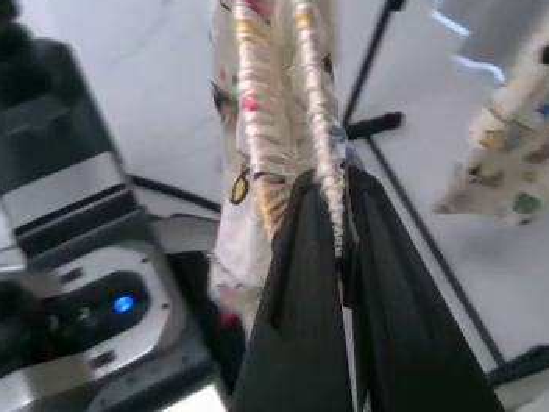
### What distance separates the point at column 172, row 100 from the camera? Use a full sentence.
The depth of the point at column 172, row 100 is 138.1cm.

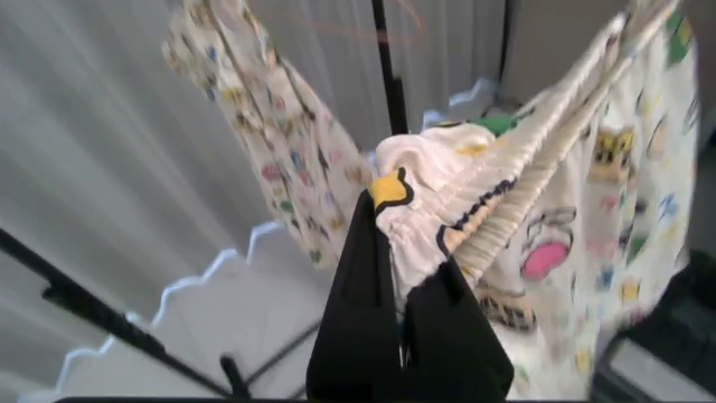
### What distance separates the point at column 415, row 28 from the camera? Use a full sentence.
The depth of the point at column 415, row 28 is 156.4cm.

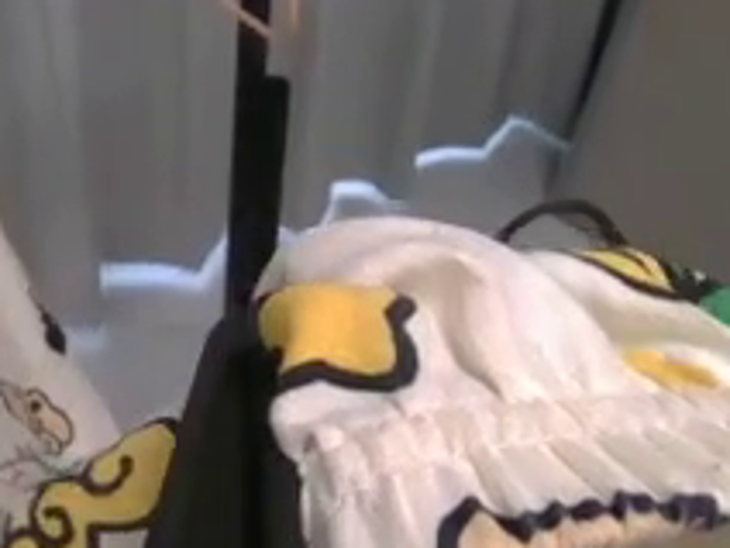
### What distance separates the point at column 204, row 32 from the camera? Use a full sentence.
The depth of the point at column 204, row 32 is 156.2cm.

